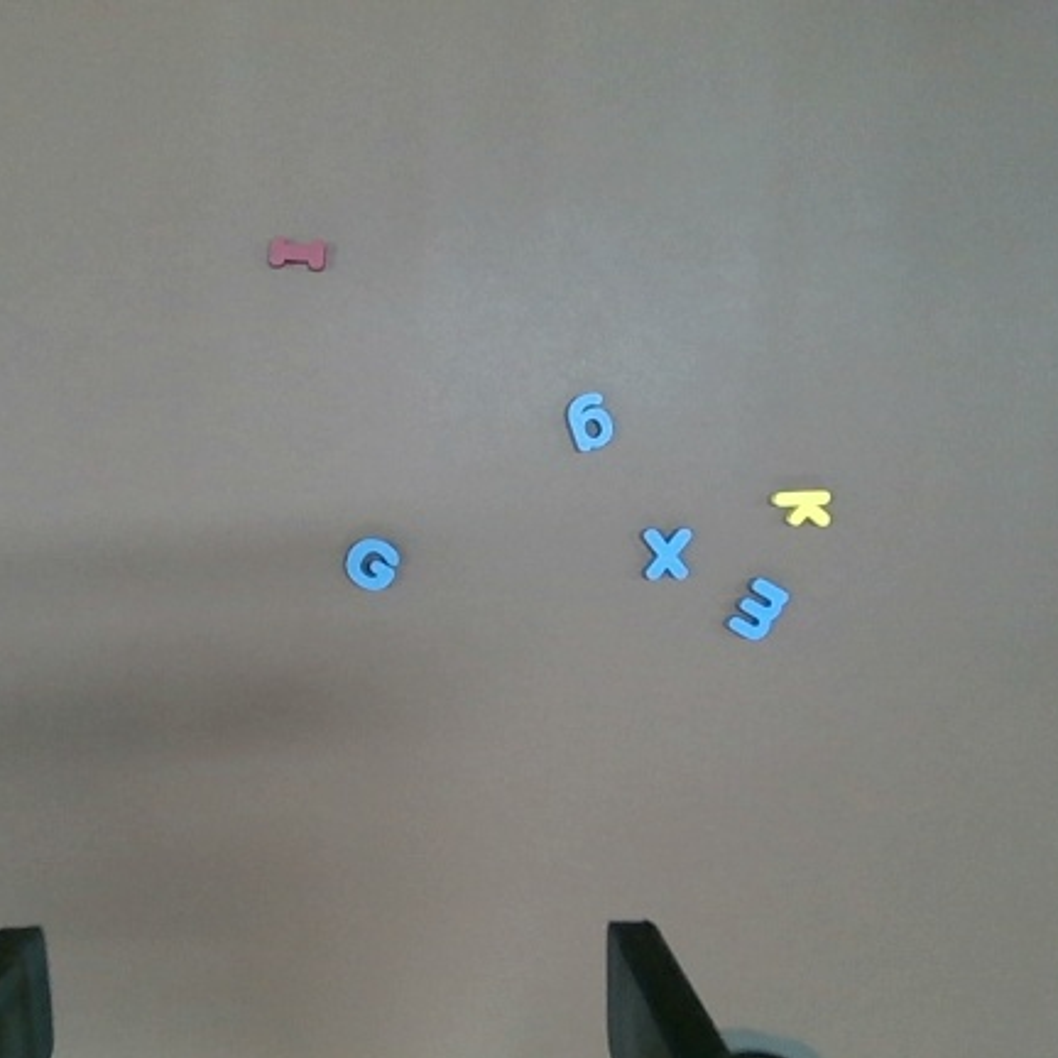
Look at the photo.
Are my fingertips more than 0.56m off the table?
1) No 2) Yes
1

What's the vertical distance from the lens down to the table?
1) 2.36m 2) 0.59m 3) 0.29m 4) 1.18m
2

